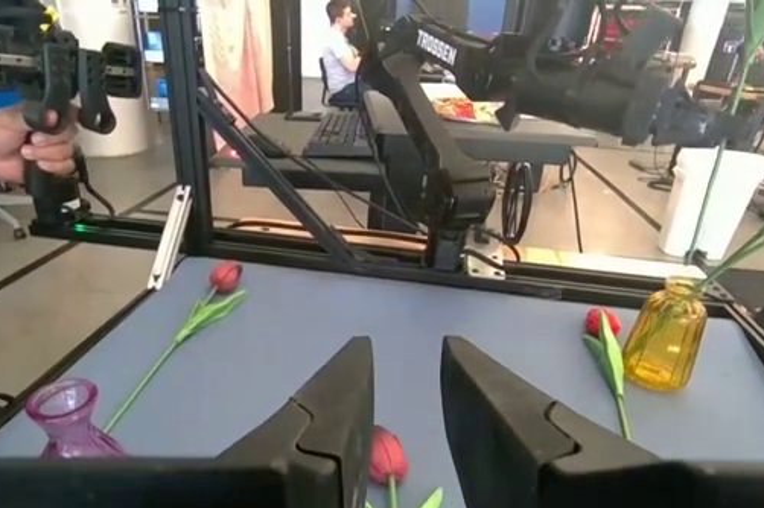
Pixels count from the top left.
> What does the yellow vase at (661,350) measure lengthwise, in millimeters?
118 mm
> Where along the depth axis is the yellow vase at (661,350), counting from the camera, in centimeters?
49.5 cm
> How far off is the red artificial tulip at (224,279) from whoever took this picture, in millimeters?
629 mm
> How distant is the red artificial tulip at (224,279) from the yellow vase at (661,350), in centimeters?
50.2 cm
